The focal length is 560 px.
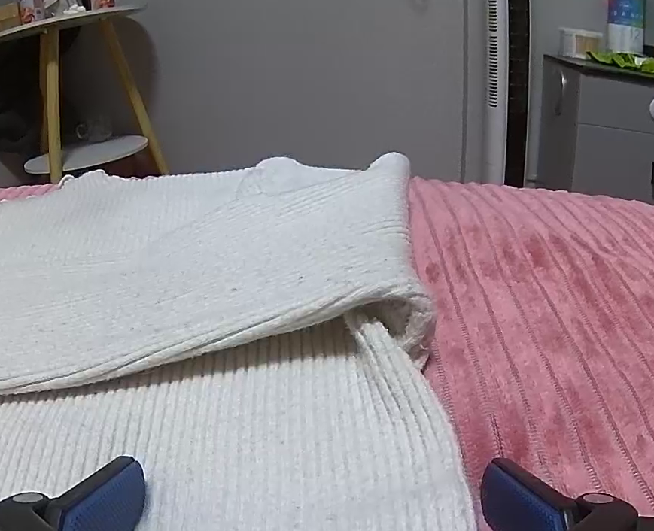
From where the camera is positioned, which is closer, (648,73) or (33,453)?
(33,453)

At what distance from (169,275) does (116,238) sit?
74 millimetres

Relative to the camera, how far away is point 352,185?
0.858 ft

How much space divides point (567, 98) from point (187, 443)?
1231mm

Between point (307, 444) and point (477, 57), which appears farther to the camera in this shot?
point (477, 57)

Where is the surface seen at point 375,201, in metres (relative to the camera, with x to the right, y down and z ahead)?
(0.021, -0.028, 0.242)

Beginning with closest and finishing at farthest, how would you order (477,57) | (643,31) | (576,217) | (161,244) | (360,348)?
(360,348) < (161,244) < (576,217) < (643,31) < (477,57)

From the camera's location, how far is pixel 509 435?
0.487ft

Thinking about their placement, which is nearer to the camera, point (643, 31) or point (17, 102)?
point (643, 31)

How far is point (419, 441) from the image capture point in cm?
14.2

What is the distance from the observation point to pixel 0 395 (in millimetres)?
163

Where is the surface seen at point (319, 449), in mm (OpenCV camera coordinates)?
(-2, 49, 145)

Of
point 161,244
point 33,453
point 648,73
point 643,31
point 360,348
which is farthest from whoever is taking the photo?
point 643,31

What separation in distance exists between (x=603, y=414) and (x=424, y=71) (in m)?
1.531

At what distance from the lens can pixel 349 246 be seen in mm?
207

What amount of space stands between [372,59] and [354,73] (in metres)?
0.068

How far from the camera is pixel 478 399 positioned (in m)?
0.163

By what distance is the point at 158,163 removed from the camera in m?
1.694

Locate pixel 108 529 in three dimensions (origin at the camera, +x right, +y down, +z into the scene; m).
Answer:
(-0.047, 0.055, 0.104)

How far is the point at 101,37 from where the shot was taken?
1.591m

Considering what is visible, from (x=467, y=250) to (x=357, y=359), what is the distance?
0.090m

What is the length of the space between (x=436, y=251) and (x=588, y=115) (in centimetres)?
102.2

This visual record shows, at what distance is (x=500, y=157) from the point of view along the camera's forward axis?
1322 millimetres
